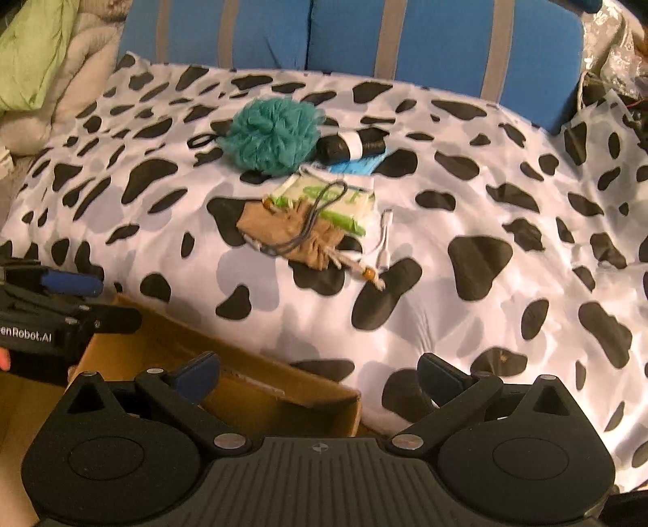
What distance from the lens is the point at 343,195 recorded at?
0.323m

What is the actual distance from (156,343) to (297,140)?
294 mm

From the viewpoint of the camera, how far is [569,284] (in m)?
0.256

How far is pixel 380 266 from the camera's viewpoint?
293 millimetres

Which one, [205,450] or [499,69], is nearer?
[205,450]

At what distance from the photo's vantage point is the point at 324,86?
0.539 metres

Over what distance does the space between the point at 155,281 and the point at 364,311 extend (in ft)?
0.760

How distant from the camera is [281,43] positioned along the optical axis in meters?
0.529

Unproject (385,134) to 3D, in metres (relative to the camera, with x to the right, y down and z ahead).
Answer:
(0.086, -0.194, 0.363)

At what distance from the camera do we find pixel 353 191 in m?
0.331

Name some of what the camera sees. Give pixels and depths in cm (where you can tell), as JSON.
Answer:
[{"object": "bedcover", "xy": [506, 226], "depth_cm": 31.1}, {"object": "small white cable", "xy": [385, 243]}, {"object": "white band", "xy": [352, 146]}]

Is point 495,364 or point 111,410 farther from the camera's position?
point 495,364

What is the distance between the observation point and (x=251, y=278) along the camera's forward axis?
0.974 ft

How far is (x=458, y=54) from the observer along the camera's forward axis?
42.1 cm

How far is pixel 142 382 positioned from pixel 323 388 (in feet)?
0.552

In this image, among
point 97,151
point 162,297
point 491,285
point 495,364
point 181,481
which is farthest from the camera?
point 97,151

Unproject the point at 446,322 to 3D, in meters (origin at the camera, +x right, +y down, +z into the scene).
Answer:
(0.113, 0.037, 0.256)

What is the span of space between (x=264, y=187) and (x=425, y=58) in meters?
0.436
